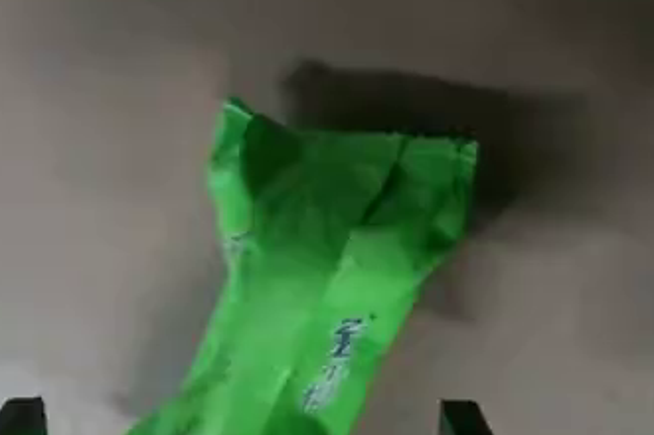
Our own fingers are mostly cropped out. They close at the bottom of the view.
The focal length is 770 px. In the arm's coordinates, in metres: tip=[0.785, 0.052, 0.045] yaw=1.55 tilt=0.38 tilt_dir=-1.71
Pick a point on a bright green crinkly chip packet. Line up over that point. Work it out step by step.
Bright green crinkly chip packet: pixel (336, 222)
Where the gripper would land: (247, 415)
Offset right in the picture: about 0.018 m
Offset up in the picture: about 0.040 m
Picture right, in the arm's axes = (cos(yaw), sin(yaw)) = (cos(1.55), sin(1.55)) = (0.021, 1.000)
Picture up, in the arm's axes = (-sin(yaw), cos(yaw)) = (-1.000, 0.021)
Move = offset right * picture right + offset up * picture up = 0.018 * (0.021, 1.000) + 0.040 * (-1.000, 0.021) = (-0.040, 0.019) m
Target = tip + move = (0.785, 0.052) + (-0.040, 0.019) = (0.745, 0.071) m
Length of the move = sqrt((-0.040)^2 + 0.019^2) = 0.044 m
Already lined up (within 0.02 m)? 0.044 >= 0.02, so no
